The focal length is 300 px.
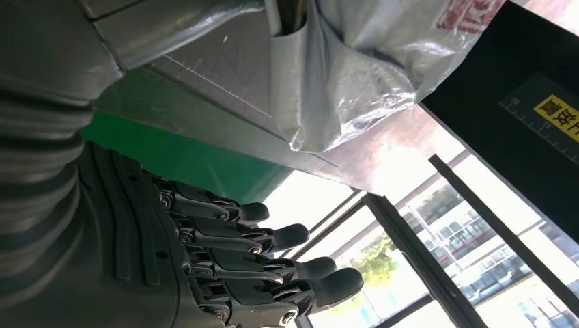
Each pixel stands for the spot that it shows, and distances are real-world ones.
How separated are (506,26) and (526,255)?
91.64 inches

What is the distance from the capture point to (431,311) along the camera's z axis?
2.231 m

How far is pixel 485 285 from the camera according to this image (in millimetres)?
2121

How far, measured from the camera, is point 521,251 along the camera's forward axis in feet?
6.703

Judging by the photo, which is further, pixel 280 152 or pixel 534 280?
pixel 534 280

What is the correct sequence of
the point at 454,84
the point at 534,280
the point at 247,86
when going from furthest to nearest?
1. the point at 534,280
2. the point at 454,84
3. the point at 247,86

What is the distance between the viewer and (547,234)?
2007 millimetres

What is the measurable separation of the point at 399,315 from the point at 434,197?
100.4 cm

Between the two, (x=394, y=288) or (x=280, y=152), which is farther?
(x=394, y=288)

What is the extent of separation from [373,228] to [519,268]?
106.1 centimetres

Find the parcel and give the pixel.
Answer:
(356, 76)

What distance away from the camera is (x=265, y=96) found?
275 millimetres

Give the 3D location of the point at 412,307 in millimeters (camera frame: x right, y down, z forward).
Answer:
(966, 1103, 2298)

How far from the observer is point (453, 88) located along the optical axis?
351 millimetres

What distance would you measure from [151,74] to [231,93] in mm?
64

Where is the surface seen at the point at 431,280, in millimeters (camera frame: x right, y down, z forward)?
(1113, 880, 2279)

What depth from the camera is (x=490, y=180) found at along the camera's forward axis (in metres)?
2.272

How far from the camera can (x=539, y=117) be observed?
11.69 inches
